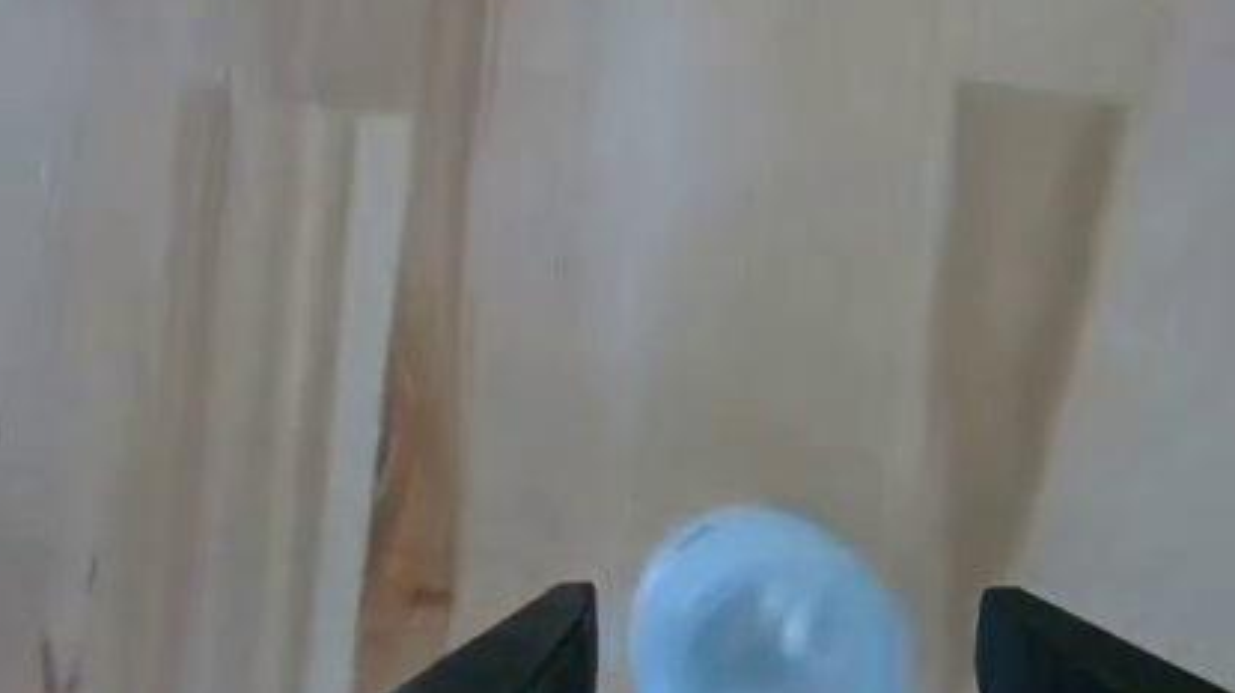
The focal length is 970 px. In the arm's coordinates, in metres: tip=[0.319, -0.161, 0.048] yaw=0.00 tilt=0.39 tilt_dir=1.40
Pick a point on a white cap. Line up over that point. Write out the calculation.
White cap: at (769, 655)
Spot straight below the gripper: (807, 634)
Offset right in the image ≈ -0.005 m
Offset up in the image ≈ -0.002 m
Image right, in the arm's axes = (cos(yaw), sin(yaw)) = (cos(0.00), sin(0.00)) = (1.000, 0.000)
Image up, in the arm's axes = (-sin(yaw), cos(yaw)) = (0.000, 1.000)
Move = offset right × image right + offset up × image up = -0.005 × (1.000, 0.000) + (-0.002) × (0.000, 1.000) = (-0.005, -0.002) m
New position = tip + move = (0.319, -0.161) + (-0.005, -0.002) = (0.314, -0.163) m
Distance to move = √((-0.005)² + (-0.002)²) = 0.005 m
Lined up before the move (within 0.02 m)? 0.005 < 0.02, so yes
